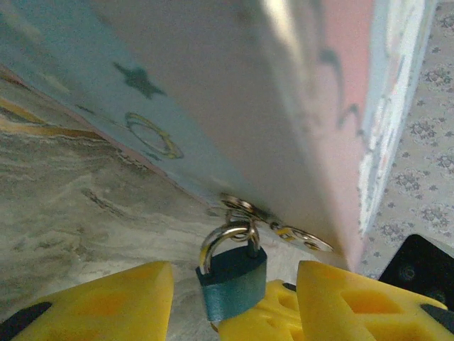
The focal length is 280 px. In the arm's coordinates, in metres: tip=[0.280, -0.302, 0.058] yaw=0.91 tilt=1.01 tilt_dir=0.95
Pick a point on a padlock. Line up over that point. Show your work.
Padlock: pixel (230, 275)
Going straight down, the gripper lands at: (218, 268)
Gap right in the picture ≈ 0.002 m
Gap up in the picture ≈ -0.003 m
Picture right, in the arm's axes = (cos(yaw), sin(yaw)) = (cos(0.91), sin(0.91)) = (0.614, 0.790)
Picture up, in the arm's axes = (-sin(yaw), cos(yaw)) = (-0.790, 0.614)
Move = gap right * picture right + gap up * picture up = 0.002 * (0.614, 0.790) + (-0.003) * (-0.790, 0.614) = (0.004, 0.000) m
Target = tip + move = (0.280, -0.302) + (0.004, 0.000) = (0.284, -0.302) m
Length of the move = sqrt(0.004^2 + 0.000^2) = 0.004 m
Lined up before the move (within 0.02 m)? 0.004 < 0.02, so yes
